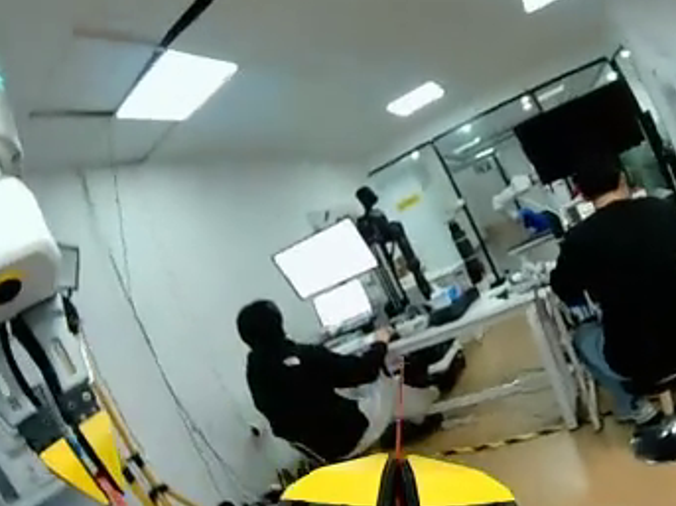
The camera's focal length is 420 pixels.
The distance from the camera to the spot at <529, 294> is 1648 millimeters.
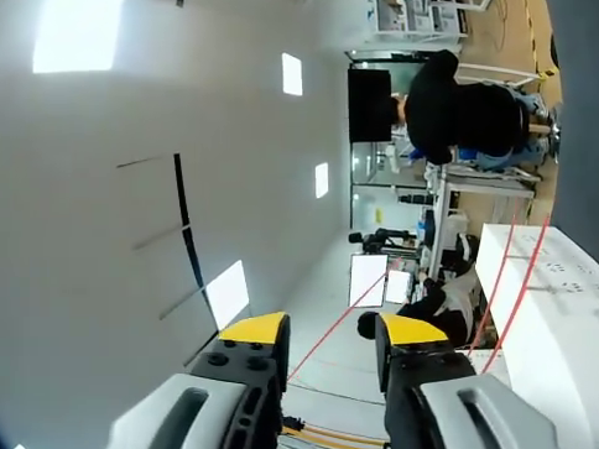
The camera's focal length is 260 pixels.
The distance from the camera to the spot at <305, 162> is 4113 millimeters.
